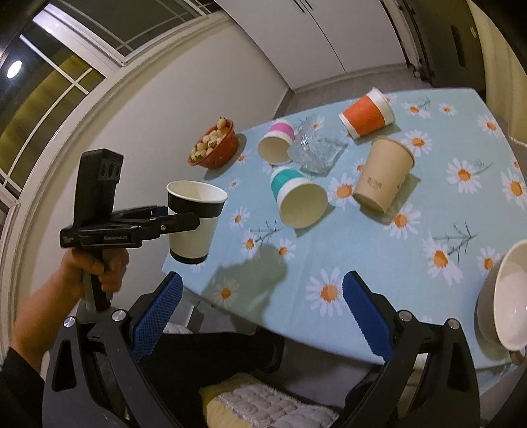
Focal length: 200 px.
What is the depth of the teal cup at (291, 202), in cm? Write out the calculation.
True span ≈ 6.8 cm
Edge pixels: (281, 219), (307, 178)
Span in pixels = √((307 - 281)² + (219 - 178)²) = 49 px
Distance from the camera = focal length · true span / span in pixels = 200 · 6.8 / 49 = 27.8 cm
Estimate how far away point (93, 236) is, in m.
0.144
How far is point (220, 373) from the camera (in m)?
0.391
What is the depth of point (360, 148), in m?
0.316
